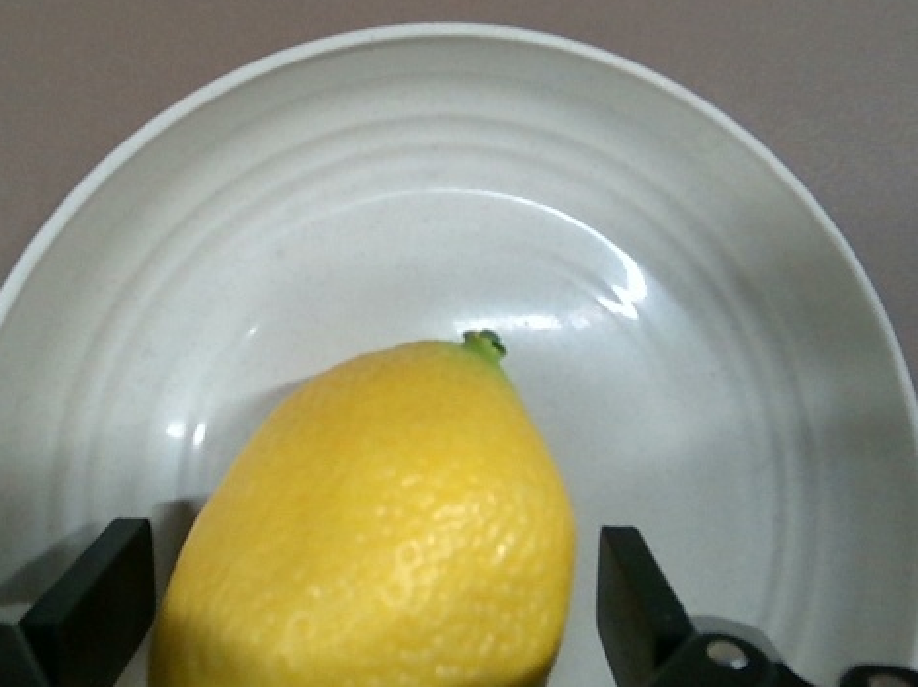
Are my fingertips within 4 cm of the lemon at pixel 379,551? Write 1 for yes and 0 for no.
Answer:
0
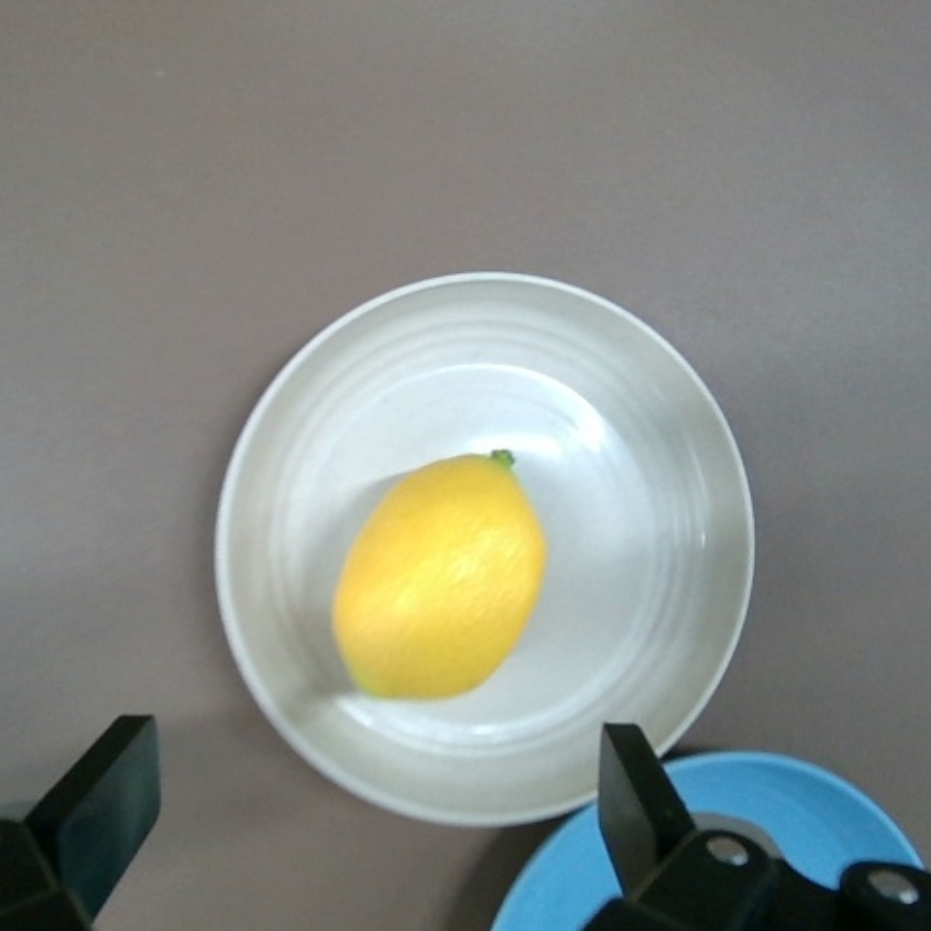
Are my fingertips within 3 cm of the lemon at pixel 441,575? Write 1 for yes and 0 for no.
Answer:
0
